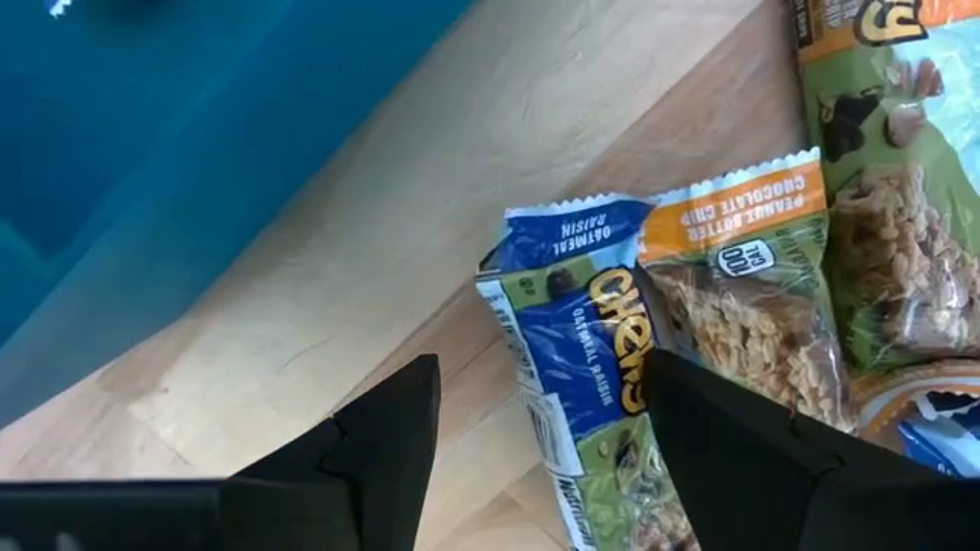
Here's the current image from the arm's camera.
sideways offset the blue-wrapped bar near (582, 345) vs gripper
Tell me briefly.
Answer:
For the blue-wrapped bar near (582, 345): 0.7 cm right.
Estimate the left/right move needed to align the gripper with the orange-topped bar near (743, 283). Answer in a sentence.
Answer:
It's 4.1 cm right.
